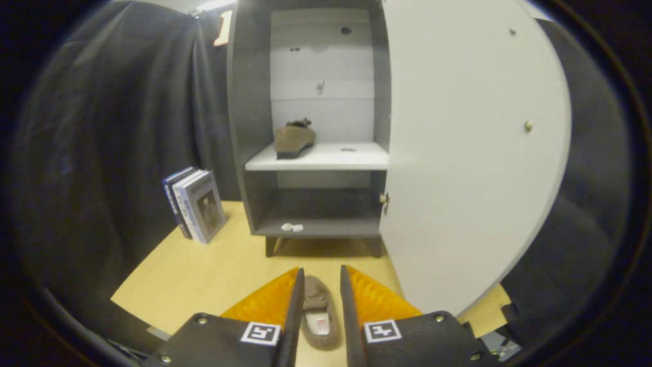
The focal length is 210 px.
[INFO] camera-to-wooden table at (197, 275) distance: 475 millimetres
[INFO] depth at the shoe cabinet at (248, 108): 464 millimetres
[INFO] point (219, 233) depth estimate: 689 millimetres
[INFO] can see the door: true
[INFO] sensor-to-point (198, 59) distance: 736 millimetres
